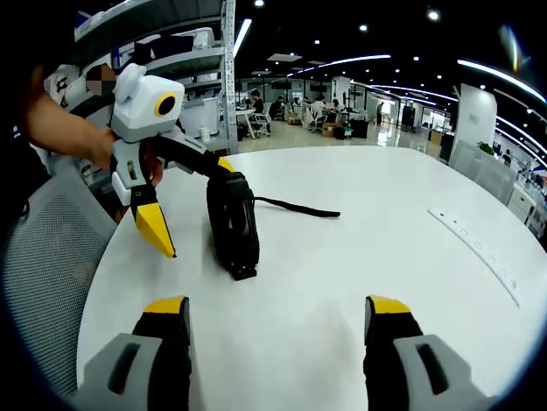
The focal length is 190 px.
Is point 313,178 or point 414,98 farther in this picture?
point 414,98

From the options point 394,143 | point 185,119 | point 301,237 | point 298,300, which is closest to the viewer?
point 298,300

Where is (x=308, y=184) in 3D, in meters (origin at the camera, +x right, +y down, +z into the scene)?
(0.068, -0.041, 0.355)

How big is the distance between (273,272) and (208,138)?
1060mm

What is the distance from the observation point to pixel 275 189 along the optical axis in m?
0.339

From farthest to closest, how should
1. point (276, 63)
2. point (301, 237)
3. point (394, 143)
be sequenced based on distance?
point (276, 63), point (394, 143), point (301, 237)

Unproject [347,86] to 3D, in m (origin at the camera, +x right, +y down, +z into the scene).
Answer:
(2.401, -4.003, 4.893)

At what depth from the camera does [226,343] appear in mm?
117

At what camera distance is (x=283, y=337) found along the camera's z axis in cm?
12.2

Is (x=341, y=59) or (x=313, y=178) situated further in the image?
(x=341, y=59)

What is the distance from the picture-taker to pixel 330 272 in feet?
0.588

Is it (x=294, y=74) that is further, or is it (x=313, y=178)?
(x=294, y=74)

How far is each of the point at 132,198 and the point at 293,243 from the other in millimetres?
180

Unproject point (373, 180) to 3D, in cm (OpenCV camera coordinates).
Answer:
(22.7, -6.0, 37.7)

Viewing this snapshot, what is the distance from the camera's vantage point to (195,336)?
11.9 cm

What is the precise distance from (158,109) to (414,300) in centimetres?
32.4

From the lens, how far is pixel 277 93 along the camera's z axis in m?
5.399

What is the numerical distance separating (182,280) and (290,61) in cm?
657.7

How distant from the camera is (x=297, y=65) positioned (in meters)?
4.903

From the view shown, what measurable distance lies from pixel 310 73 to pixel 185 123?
5997 mm

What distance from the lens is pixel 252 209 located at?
17.7 centimetres

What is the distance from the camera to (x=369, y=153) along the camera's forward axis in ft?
1.872

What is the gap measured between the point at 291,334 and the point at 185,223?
0.216 meters
